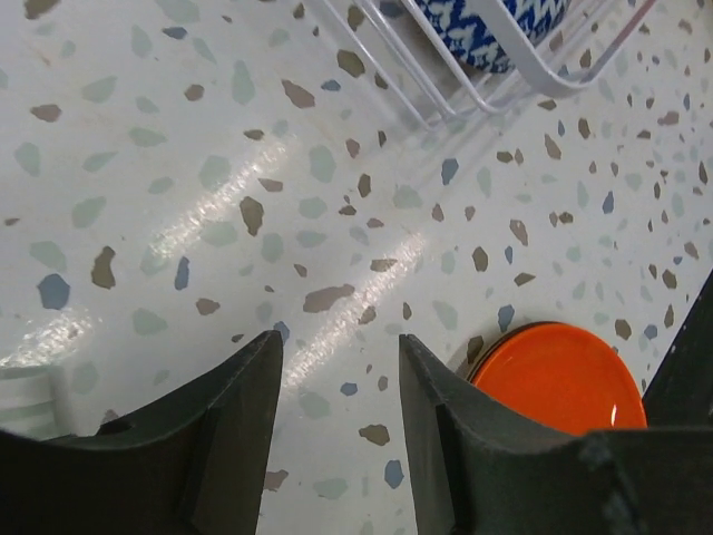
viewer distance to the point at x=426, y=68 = 279 mm.
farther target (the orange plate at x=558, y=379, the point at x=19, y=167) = The orange plate at x=558, y=379.
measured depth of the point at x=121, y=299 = 202 mm.
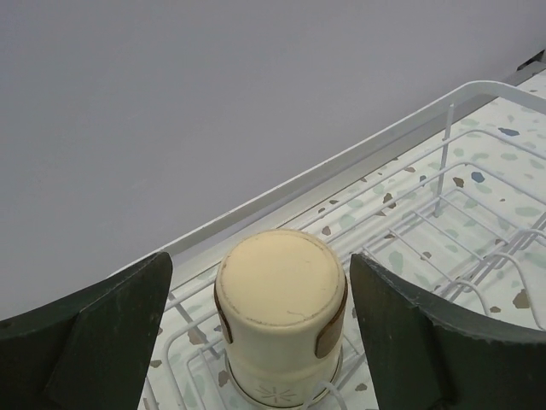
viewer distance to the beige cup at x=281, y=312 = 150 mm.
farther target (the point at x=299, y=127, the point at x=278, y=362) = The point at x=299, y=127.
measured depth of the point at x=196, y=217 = 312 mm.
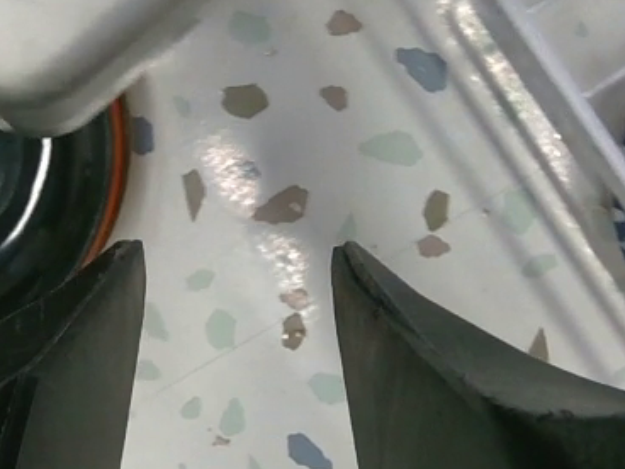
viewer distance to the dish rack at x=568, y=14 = 214 mm.
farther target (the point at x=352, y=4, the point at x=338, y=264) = The point at x=352, y=4.
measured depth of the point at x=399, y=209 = 233 mm.
